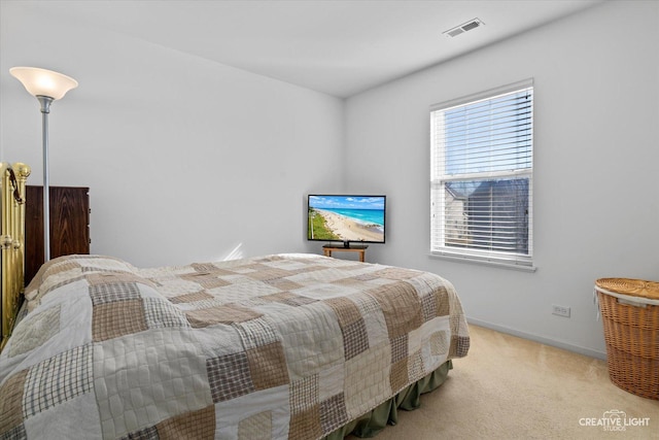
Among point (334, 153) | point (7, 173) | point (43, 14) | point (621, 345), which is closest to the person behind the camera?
point (7, 173)

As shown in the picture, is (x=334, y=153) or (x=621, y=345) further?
(x=334, y=153)

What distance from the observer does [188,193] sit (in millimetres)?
3186

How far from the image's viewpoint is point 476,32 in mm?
2781

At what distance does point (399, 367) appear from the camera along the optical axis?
164 cm

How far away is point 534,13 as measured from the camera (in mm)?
2521

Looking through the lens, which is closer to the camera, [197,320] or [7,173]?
[197,320]

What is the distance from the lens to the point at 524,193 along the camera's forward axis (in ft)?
9.45

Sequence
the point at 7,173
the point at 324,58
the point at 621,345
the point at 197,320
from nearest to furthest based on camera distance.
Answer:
the point at 197,320 → the point at 7,173 → the point at 621,345 → the point at 324,58

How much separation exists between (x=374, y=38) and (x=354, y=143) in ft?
5.16

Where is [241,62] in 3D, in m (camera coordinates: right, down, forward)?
(-0.87, -1.56, 3.36)

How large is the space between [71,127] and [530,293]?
388 centimetres

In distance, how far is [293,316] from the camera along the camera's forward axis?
1.30 m

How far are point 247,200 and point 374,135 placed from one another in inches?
67.0

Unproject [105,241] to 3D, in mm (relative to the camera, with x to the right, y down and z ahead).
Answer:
(-1809, 175, 2742)

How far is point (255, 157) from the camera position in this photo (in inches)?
144

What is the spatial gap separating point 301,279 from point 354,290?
38 cm

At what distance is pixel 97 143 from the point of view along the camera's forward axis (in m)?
2.70

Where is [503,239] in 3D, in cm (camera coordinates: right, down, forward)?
(155, 17, 303)

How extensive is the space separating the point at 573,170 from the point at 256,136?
289 centimetres

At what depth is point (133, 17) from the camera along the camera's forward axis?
8.39 ft

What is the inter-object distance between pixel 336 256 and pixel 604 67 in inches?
120
